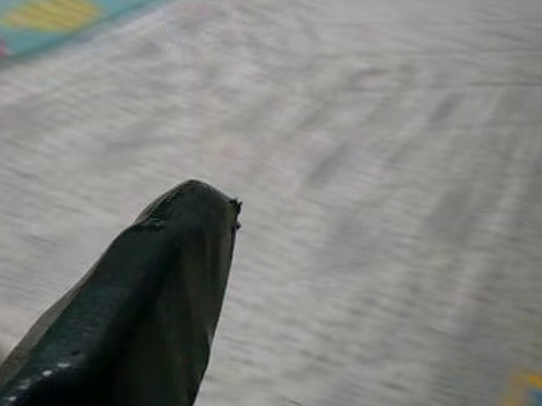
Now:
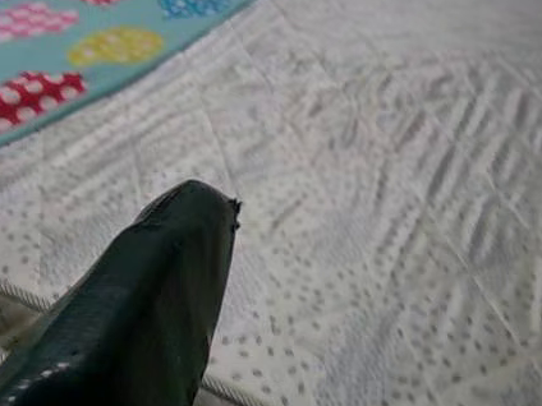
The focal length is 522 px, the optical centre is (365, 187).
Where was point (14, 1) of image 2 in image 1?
out of view
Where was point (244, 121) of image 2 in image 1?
[147, 97]
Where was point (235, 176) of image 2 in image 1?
[115, 151]
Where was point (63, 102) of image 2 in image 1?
out of view
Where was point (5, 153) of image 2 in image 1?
out of view
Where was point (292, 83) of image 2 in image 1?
[212, 63]
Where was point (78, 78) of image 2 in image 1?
out of view
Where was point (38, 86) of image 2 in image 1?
out of view
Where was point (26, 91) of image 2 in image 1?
out of view
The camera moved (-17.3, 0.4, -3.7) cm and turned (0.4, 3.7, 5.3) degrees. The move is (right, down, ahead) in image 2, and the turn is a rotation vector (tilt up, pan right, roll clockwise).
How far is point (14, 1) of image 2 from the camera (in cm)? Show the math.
In image 1: out of view, so can't triangulate
Depth by eye ≈ 88.0 cm
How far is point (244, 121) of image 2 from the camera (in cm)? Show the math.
In image 1: (147, 97)
Lens distortion: small
Corrected for the turn = (147, 97) rotated by (-0.4, -3.7, -5.3) degrees = (99, 121)
Shift in x = 99 − 244 = -145 px
Pixels from centre = 99 − 365 = -266 px
Depth = (focal length × move right − pixels from centre × move ahead) ÷ shift = (522 × (-17.3) − (-266) × (-3.7)) ÷ (-145) = (-9030.6 − 984.2) ÷ (-145) = -10014.8 ÷ (-145) = 69.1 cm
